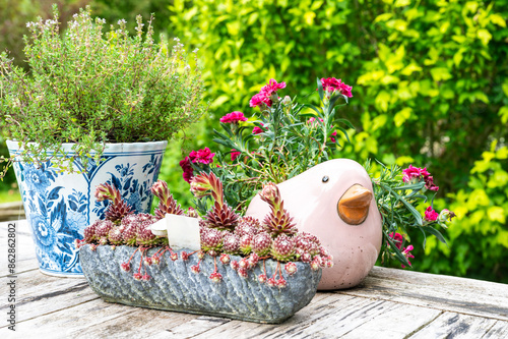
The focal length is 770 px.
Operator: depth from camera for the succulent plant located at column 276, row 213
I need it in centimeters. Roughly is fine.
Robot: 83 cm
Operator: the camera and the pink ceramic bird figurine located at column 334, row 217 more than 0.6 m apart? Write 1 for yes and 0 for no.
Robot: 1
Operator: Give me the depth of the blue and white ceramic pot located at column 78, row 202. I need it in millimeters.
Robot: 983 mm
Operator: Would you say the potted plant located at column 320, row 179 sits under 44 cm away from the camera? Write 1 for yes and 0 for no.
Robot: 0
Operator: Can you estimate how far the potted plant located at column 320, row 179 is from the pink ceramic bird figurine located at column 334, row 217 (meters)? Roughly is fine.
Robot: 0.05 m
